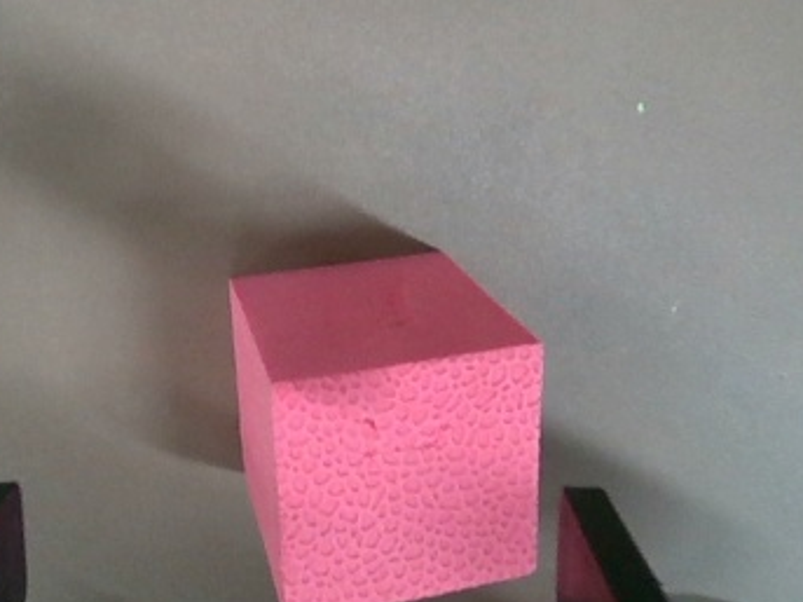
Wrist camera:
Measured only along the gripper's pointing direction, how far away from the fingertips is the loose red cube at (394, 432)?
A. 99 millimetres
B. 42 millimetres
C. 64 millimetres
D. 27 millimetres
D
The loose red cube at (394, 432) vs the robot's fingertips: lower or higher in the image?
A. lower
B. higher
B
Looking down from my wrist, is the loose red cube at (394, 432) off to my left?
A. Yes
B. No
B
